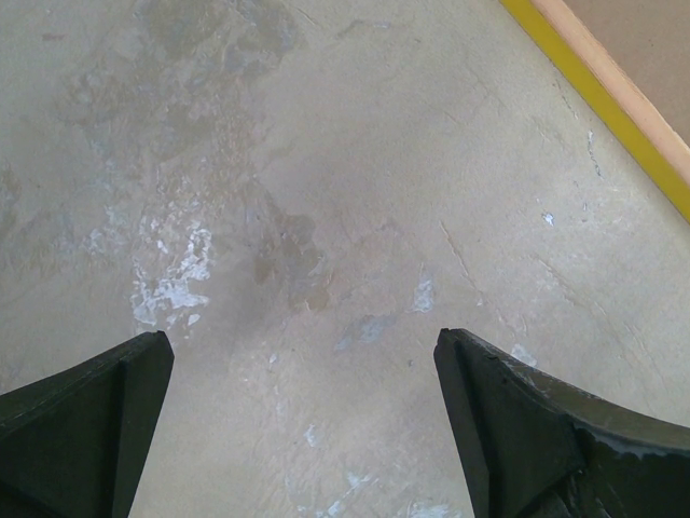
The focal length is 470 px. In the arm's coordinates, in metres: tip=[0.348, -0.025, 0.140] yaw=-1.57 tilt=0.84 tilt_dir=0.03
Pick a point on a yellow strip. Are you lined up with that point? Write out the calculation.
Yellow strip: pixel (676, 186)
Where the gripper would land if it went straight down: (322, 308)
Gap right in the picture ≈ 0.204 m
Gap up in the picture ≈ 0.071 m
Picture right, in the arm's axes = (cos(yaw), sin(yaw)) = (cos(-1.57), sin(-1.57)) = (0.001, -1.000)
Picture up, in the arm's axes = (-sin(yaw), cos(yaw)) = (1.000, 0.001)
Move = gap right × picture right + gap up × picture up = 0.204 × (0.001, -1.000) + 0.071 × (1.000, 0.001) = (0.071, -0.204) m
Target = tip + move = (0.348, -0.025) + (0.071, -0.204) = (0.419, -0.229) m
Length of the move = √(0.071² + (-0.204)²) = 0.216 m
Lined up (within 0.02 m)? 0.216 ≥ 0.02, so no
